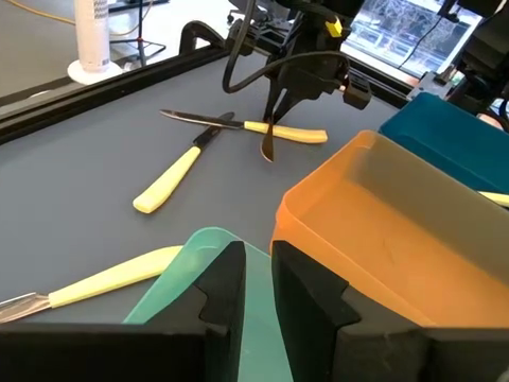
How far to the side of the end effector does the yellow handle at (x=150, y=201) lie?
A. 79mm right
B. 79mm left
Answer:
B
distance left right from fingers to the longer gold knife at (x=147, y=265)?
A. 72mm right
B. 72mm left
Answer:
B
How far above or below the gripper's pointing line does the longer gold knife at (x=147, y=265) sit in the in-hand camera?
A. 91mm down
B. 91mm up
Answer:
A
How far to go forward till I'm level with the yellow handle at (x=150, y=201)?
A. 69mm
B. 117mm
C. 197mm
D. 41mm
Answer:
C
